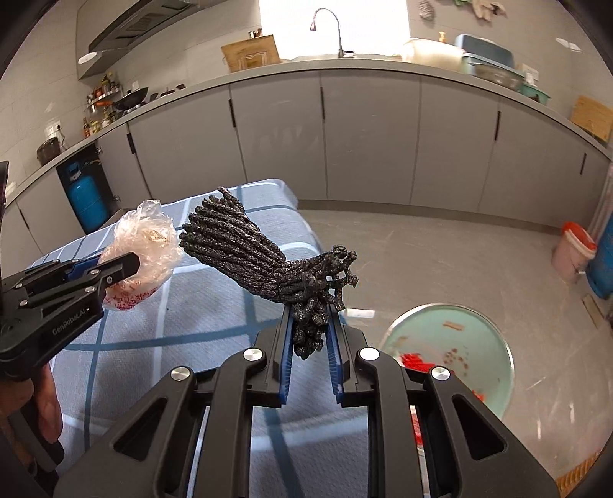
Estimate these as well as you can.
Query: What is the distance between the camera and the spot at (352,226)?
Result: about 1.131 m
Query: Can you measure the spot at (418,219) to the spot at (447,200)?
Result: about 0.190 m
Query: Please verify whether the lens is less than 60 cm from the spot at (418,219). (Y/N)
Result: N
